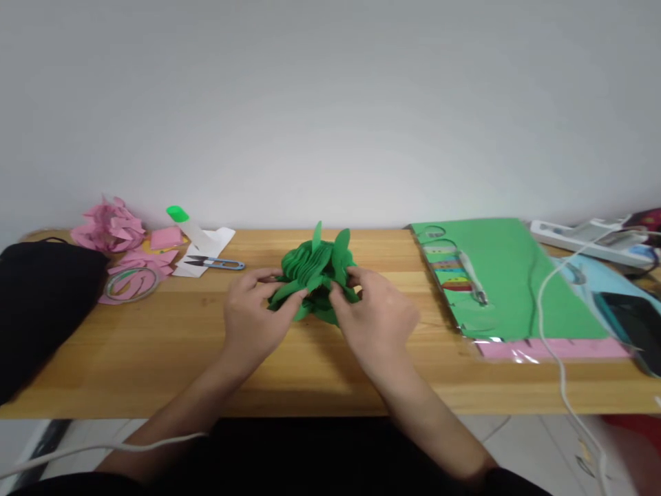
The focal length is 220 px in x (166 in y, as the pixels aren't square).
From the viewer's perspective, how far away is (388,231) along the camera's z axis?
0.498 metres

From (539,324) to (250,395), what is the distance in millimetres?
425

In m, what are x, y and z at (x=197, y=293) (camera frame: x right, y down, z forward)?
(-0.226, 0.104, 0.347)

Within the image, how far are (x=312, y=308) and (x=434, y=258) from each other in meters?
0.269

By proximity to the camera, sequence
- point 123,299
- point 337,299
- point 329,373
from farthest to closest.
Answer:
point 123,299, point 329,373, point 337,299

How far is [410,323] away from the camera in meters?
0.203

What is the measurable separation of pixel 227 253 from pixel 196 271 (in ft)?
0.227

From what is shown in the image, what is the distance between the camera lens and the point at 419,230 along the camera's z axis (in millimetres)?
482

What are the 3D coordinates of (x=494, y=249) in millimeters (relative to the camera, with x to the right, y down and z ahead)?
(301, 3, 442)

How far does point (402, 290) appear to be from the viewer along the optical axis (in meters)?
0.399

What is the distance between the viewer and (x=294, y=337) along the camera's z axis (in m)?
0.310

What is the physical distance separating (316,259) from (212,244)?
259 mm

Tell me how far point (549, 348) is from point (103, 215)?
715 millimetres

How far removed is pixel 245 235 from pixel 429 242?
37.4cm

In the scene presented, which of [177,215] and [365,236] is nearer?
[177,215]

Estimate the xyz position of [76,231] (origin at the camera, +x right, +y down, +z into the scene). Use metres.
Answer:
(-0.431, -0.037, 0.324)

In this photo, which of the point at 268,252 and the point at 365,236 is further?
the point at 365,236

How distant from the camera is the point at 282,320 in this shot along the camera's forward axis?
21.1 centimetres

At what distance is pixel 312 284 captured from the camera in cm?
26.6

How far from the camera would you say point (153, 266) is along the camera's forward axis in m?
0.368

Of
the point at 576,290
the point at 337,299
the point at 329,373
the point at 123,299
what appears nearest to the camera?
the point at 337,299

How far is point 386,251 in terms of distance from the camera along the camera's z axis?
1.494ft
